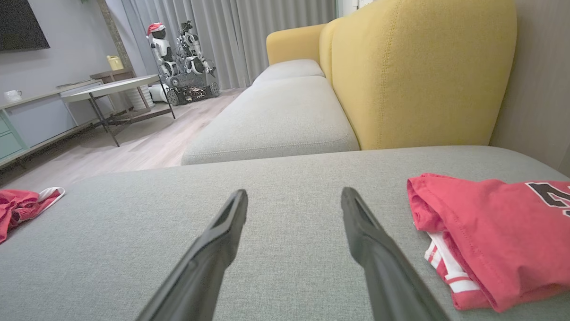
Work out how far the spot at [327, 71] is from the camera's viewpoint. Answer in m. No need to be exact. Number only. 1.8
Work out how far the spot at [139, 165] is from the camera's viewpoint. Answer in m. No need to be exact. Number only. 1.6
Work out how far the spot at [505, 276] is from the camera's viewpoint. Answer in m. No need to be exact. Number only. 0.2
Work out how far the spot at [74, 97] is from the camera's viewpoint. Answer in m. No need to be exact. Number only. 1.9
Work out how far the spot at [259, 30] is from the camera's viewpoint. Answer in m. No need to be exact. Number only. 3.5
